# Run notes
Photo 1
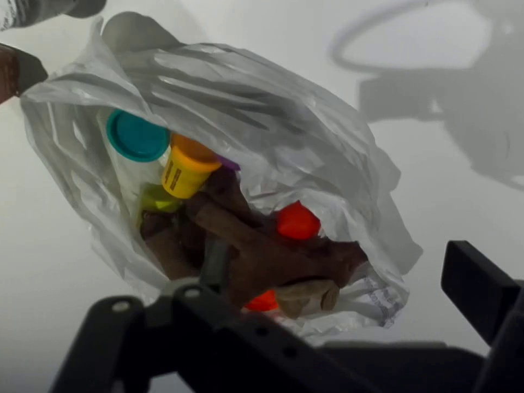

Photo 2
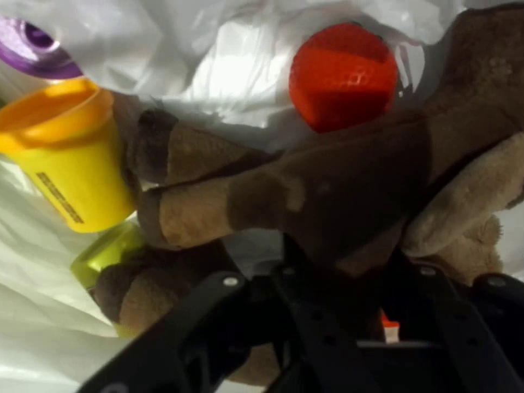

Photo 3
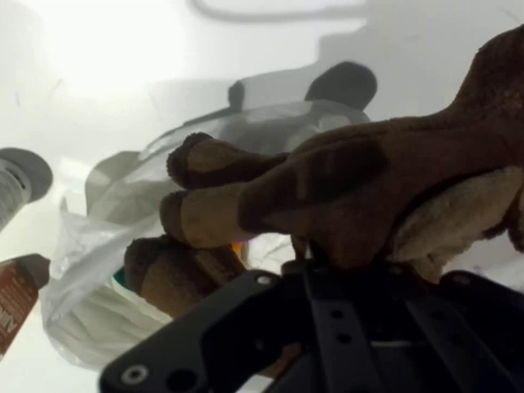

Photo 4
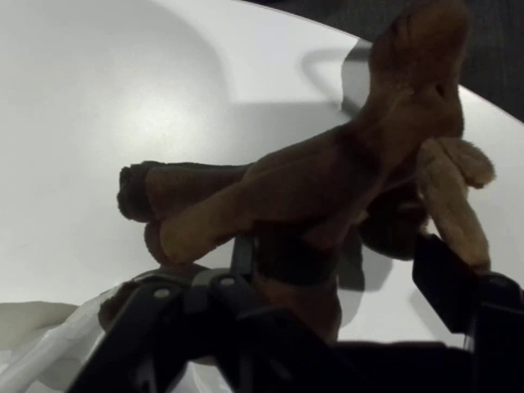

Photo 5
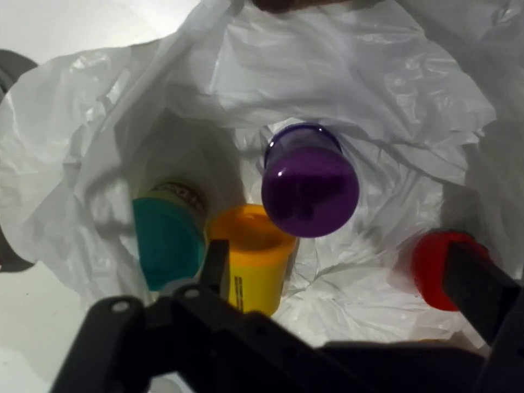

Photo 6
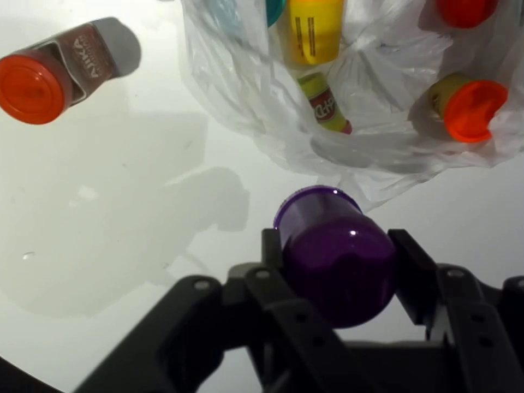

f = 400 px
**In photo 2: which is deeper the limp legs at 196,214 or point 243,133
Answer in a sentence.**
In terms of distance to the camera, between the limp legs at 196,214 and point 243,133 the larger belongs to point 243,133.

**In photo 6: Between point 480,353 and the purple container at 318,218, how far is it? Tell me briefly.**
Straight-line distance, the purple container at 318,218 to point 480,353: 0.078 metres.

